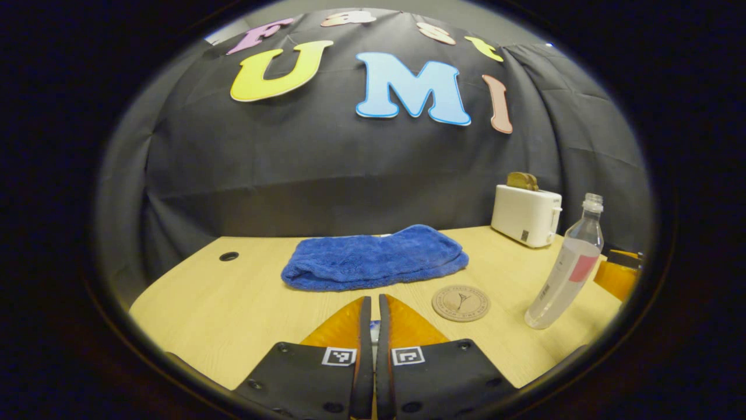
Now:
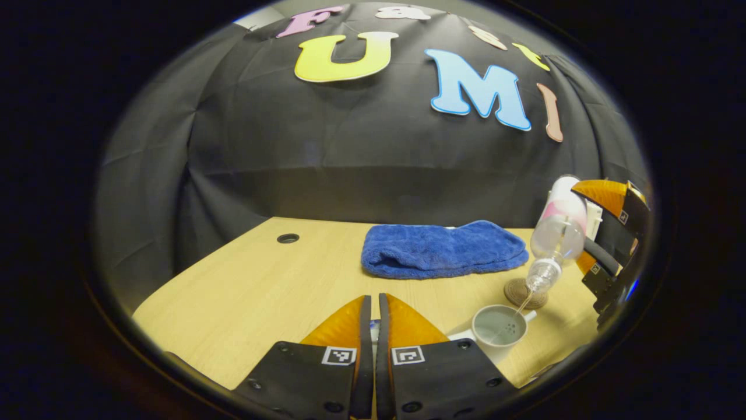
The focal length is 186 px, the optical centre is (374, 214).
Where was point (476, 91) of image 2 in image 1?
[407, 91]
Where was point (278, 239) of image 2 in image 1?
[221, 257]
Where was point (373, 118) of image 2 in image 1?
[299, 132]
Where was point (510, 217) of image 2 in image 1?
[456, 217]
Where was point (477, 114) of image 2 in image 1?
[407, 114]
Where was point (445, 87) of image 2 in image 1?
[372, 90]
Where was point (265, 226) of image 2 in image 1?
[211, 245]
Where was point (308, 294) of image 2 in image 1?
[236, 307]
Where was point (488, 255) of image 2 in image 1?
[414, 263]
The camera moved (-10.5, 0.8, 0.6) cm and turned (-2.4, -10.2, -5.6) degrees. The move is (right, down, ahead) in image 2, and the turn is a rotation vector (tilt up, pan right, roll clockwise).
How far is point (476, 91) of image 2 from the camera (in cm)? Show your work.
Match in image 1: (407, 91)
Lens distortion: too large to triangulate
Depth ≈ 42.0 cm
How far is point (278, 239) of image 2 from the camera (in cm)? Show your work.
Match in image 1: (221, 257)
Lens distortion: too large to triangulate
Depth ≈ 43.3 cm
